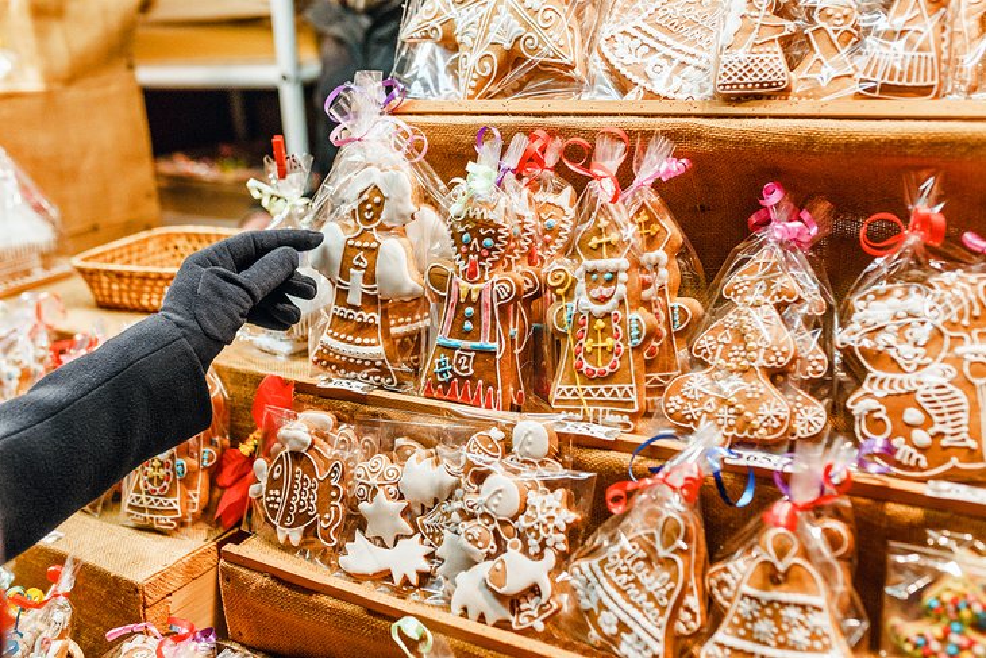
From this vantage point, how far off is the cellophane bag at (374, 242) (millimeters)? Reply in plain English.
1160 millimetres or so.
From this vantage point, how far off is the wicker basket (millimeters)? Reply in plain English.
1654 millimetres or so.
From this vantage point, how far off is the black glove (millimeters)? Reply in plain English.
1097 millimetres or so.
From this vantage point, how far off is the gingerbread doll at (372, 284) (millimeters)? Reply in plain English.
1163 millimetres or so.
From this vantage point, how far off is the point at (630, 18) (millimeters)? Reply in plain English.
1206 millimetres or so.
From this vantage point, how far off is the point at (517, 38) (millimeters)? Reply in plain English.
1214 millimetres or so.
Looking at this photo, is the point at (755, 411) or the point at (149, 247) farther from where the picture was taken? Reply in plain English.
The point at (149, 247) is the farther one.
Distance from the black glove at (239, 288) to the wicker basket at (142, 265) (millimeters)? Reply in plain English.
The distance is about 617 millimetres.
